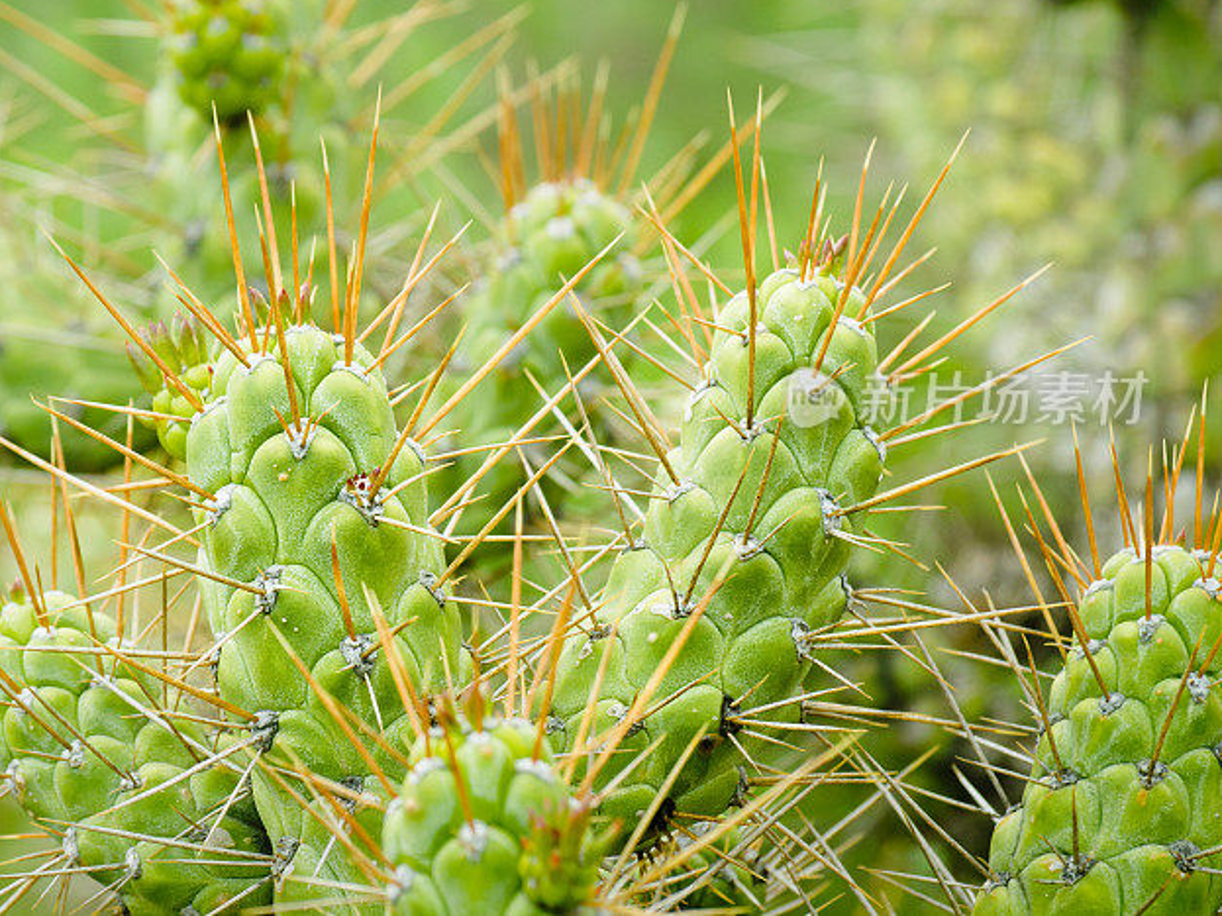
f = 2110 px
Prompt: Do you know how wide the cactus segment seen at <316, 556> is?
A) 0.023 m
B) 0.043 m
C) 0.012 m
Response: B

Prompt: What's the range from the camera to the cactus segment seen at <316, 556>?
A) 0.386 m
B) 0.798 m
Response: A

Prompt: Any idea how wide the cholla cactus seen at <746, 526> is?
A) 0.075 m
B) 0.045 m
Response: B

Prompt: Can you tell how far the cholla cactus seen at <746, 526> is from the camera?
A) 1.920 m
B) 0.181 m
C) 0.874 m
D) 0.397 m
Response: D

